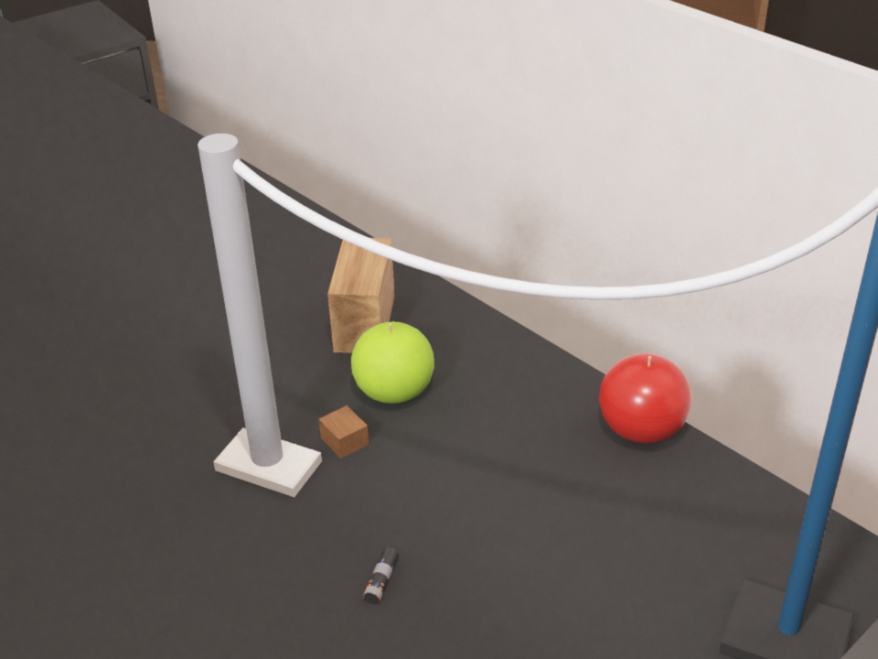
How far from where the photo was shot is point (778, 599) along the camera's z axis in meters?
0.941

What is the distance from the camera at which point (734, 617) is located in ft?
3.045

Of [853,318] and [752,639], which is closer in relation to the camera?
[853,318]

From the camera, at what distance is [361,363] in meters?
1.122

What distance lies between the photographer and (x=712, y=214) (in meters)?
1.470

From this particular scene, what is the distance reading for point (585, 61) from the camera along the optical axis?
1.512m

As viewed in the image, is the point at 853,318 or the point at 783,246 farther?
the point at 783,246

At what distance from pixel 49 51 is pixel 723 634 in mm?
1389

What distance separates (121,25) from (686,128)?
1.305 meters

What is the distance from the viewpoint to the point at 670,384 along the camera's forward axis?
1063mm

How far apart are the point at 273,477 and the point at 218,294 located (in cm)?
31.6

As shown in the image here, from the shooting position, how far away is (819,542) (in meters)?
0.849

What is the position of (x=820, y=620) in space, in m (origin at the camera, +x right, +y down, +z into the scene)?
(0.298, 0.227, 0.924)

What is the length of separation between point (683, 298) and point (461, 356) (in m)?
0.474

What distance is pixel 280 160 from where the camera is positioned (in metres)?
2.195

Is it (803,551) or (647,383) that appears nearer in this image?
(803,551)

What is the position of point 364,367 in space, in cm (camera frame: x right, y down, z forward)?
(-7.1, 3.6, 112.0)

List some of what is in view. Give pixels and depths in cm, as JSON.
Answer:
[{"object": "block", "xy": [344, 431], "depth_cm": 109.4}]
